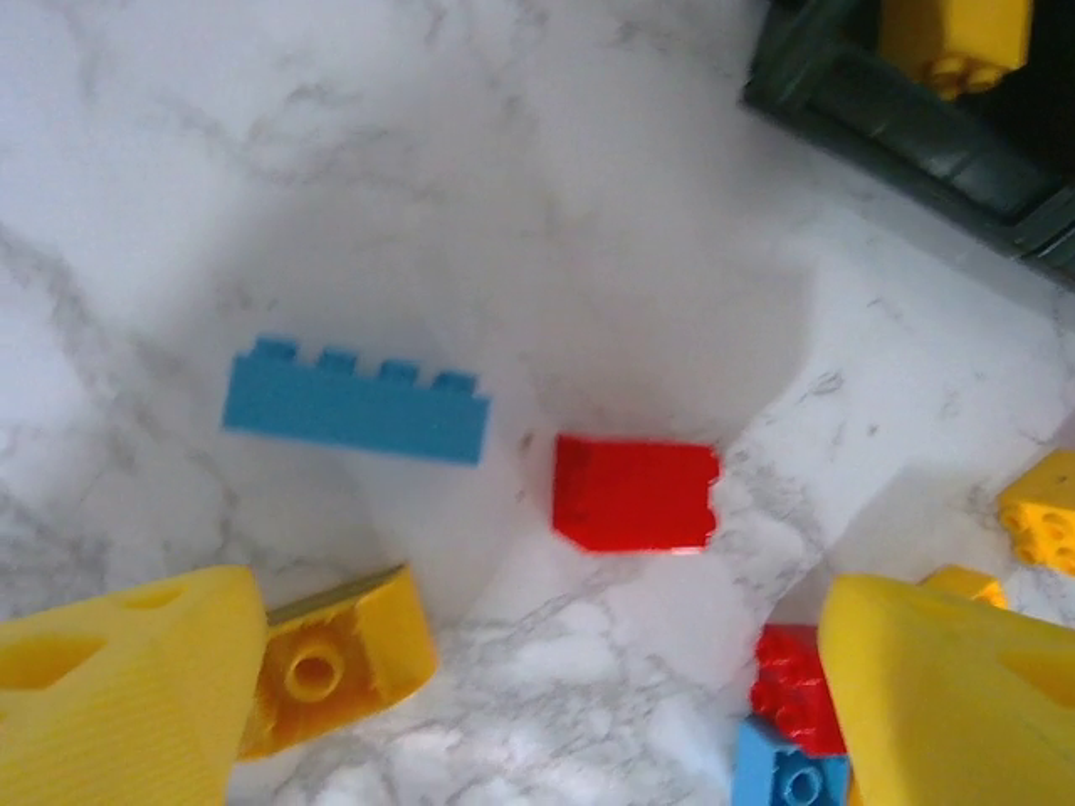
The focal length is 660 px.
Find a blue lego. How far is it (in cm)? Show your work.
Position in the image: (323, 403)
Edges: (230, 379), (485, 422)
Size in pixels = √((485 − 230)² + (422 − 379)²) = 259 px
Real size ≈ 6.2 cm
Distance = focal length × real size ÷ size in pixels = 660 × 6.2 ÷ 259 = 15.8 cm
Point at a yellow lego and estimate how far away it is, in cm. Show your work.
Position in the image: (348, 650)
Edges: (301, 600), (347, 722)
Size in pixels = √((347 − 301)² + (722 − 600)²) = 130 px
Real size ≈ 3.4 cm
Distance = focal length × real size ÷ size in pixels = 660 × 3.4 ÷ 130 = 17.3 cm
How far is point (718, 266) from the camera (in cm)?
22.6
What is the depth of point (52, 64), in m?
0.17
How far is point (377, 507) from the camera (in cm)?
19.5
